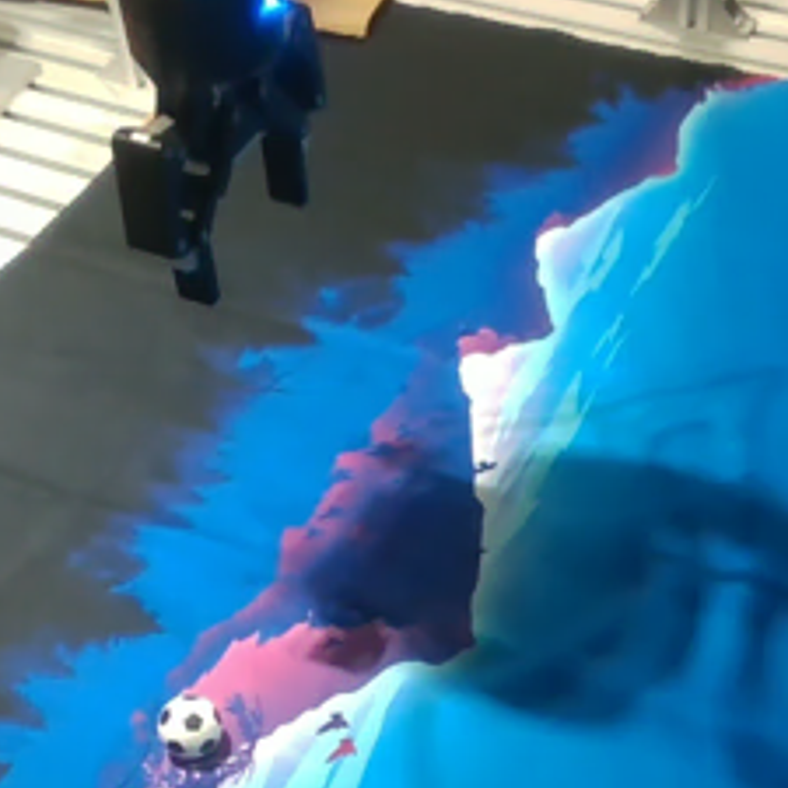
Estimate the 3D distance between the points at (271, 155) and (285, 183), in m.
0.02
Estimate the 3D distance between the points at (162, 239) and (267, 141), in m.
0.12
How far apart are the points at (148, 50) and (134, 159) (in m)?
0.05
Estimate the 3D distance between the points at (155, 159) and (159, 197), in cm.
2.0
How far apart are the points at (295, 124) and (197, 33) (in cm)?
11.8
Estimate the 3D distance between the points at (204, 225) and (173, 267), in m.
0.03
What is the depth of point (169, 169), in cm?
72.7
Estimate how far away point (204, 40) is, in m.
0.70
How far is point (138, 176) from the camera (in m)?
0.73
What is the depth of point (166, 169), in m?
0.72
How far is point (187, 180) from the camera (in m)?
0.76
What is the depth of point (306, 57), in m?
0.80
